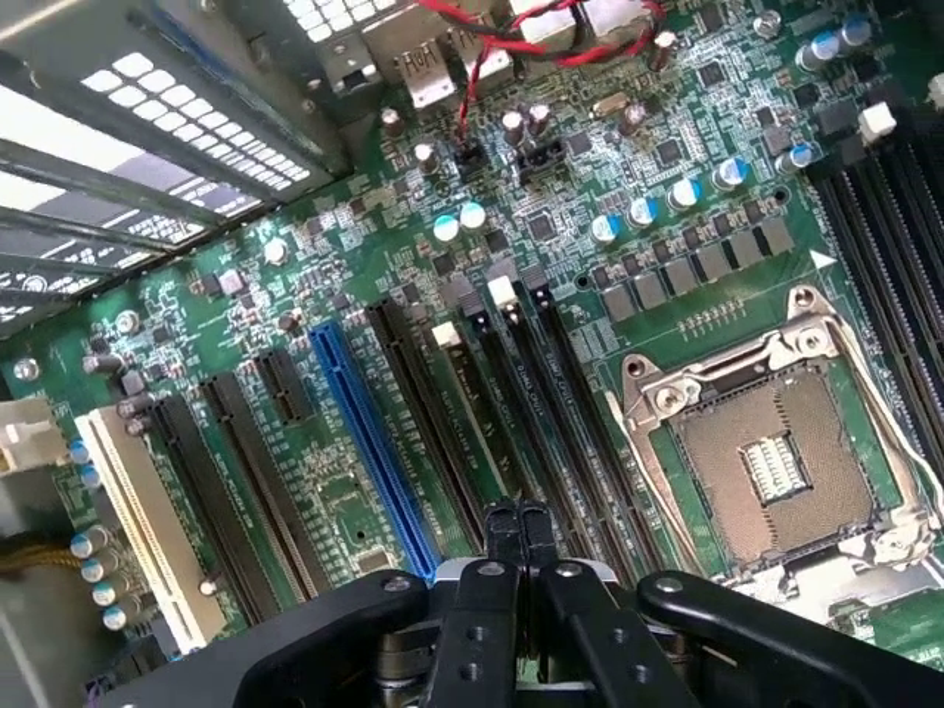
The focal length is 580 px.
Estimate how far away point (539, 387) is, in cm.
18.7
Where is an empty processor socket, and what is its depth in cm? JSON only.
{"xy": [767, 457], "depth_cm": 18.4}
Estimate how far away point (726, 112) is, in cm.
18.0
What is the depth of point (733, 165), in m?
0.172
